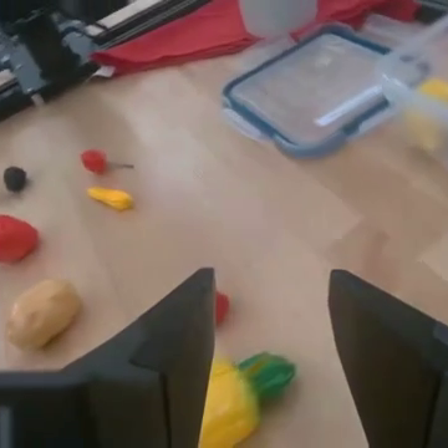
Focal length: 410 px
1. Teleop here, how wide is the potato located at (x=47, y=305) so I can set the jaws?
About 3.9 centimeters
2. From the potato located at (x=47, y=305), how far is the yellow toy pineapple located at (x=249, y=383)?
About 16.5 centimeters
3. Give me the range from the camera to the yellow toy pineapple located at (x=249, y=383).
About 21.7 centimeters
